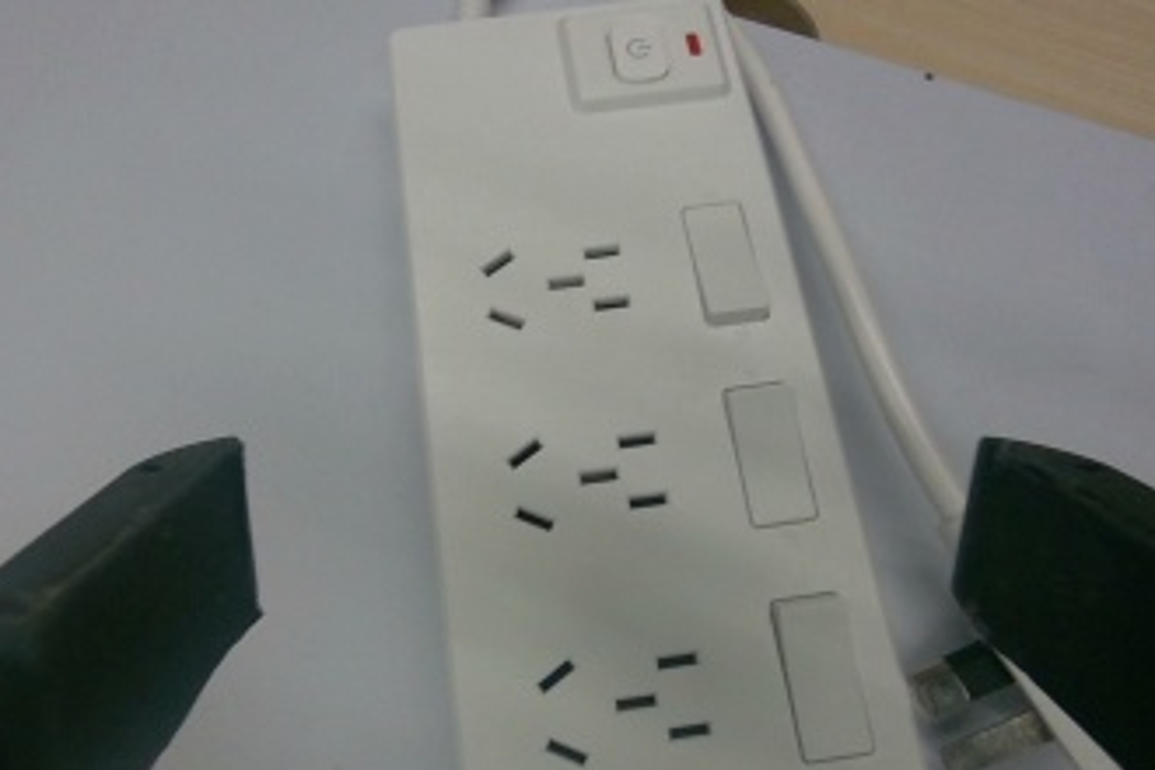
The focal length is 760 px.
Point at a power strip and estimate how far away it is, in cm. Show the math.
Position in the image: (684, 698)
Edges: (432, 455), (829, 415)
Size in pixels = sqrt((829 - 432)^2 + (455 - 415)^2) = 399 px
Real size: about 8.3 cm
Depth = focal length * real size / size in pixels = 760 * 8.3 / 399 = 15.8 cm
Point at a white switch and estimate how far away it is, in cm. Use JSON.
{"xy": [638, 40], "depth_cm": 18.4}
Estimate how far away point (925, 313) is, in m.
0.19
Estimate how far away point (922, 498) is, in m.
0.18
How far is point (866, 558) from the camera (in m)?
0.15
